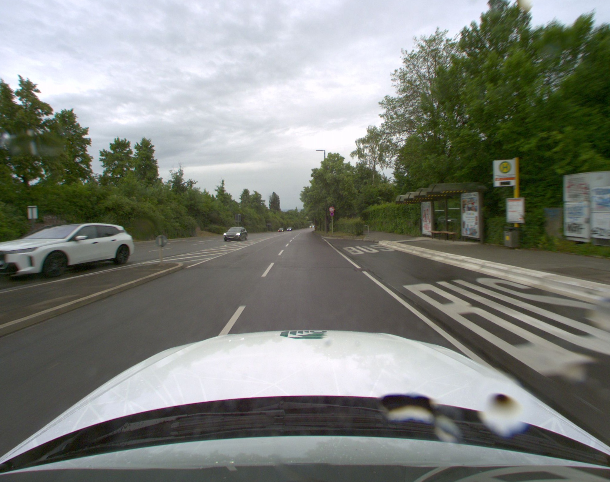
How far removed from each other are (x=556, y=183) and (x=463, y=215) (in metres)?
4.29

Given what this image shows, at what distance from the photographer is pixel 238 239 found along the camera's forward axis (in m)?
30.4

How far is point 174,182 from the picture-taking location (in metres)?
45.0

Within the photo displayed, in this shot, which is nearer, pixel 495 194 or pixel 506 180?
pixel 506 180

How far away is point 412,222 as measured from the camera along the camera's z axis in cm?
2036

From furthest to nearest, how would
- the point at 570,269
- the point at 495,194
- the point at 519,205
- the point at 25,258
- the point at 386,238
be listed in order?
the point at 386,238, the point at 495,194, the point at 519,205, the point at 25,258, the point at 570,269

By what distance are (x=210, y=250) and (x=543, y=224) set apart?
52.4 feet

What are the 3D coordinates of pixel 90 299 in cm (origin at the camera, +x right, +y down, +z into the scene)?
(-431, 114, 572)

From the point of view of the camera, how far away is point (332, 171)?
34.9 meters

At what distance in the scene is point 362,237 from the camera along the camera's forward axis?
23.7m

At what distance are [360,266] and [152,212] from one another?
29530mm

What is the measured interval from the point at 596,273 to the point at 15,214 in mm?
30434

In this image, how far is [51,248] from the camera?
8566 millimetres

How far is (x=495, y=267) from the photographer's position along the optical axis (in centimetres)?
753

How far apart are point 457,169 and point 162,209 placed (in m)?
31.9

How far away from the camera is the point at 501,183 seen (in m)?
10.3

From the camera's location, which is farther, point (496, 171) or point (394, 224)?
point (394, 224)

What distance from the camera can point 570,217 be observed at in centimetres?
888

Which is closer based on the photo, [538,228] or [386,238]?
[538,228]

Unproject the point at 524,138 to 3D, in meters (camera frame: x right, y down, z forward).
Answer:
(8.00, -3.69, 10.35)

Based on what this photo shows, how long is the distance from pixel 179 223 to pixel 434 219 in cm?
3180

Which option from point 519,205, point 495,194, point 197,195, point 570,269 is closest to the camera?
point 570,269

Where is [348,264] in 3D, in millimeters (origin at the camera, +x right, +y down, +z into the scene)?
(1576, 841, 10666)
